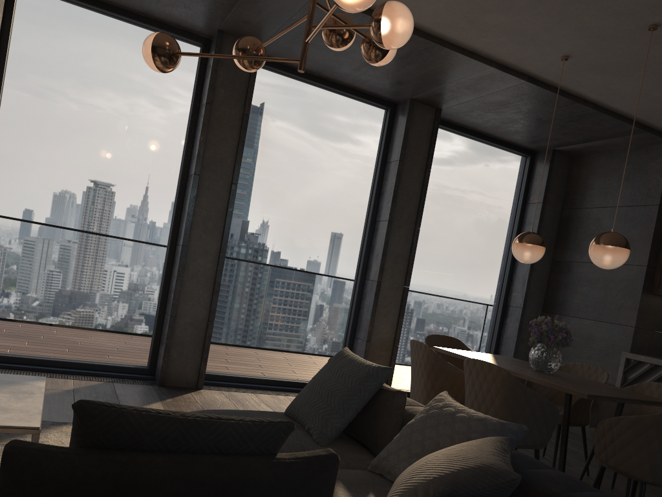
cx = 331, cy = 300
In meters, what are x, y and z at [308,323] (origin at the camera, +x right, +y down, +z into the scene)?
(-0.23, 0.23, 5.67)

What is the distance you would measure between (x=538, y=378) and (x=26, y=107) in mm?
4260

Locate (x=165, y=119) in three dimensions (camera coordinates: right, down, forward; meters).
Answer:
(-1.42, -1.55, 4.89)

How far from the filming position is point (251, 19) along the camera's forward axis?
441 cm

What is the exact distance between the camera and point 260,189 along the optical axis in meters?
5.31

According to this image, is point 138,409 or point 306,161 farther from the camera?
point 306,161

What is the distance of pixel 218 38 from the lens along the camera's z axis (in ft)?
15.5

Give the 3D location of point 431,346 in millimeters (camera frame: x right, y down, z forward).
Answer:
(868, 394, 4929)

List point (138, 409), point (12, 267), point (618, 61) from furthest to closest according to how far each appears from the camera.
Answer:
point (12, 267) > point (618, 61) > point (138, 409)

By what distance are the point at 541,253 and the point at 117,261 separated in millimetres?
3424

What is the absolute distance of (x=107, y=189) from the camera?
188 inches

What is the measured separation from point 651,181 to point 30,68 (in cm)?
563

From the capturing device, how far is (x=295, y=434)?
2728mm

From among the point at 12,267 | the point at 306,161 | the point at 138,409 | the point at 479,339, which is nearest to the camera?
the point at 138,409

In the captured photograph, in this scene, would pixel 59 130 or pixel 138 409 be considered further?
pixel 59 130

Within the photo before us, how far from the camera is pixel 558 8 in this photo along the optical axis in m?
3.57

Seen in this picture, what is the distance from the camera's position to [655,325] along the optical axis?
5.64 metres

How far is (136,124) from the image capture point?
189 inches

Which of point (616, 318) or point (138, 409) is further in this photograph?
point (616, 318)

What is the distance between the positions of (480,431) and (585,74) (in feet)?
11.5

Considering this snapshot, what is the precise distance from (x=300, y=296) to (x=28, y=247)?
7.84 ft

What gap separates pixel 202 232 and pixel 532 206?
381 centimetres

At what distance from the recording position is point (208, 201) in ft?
15.9
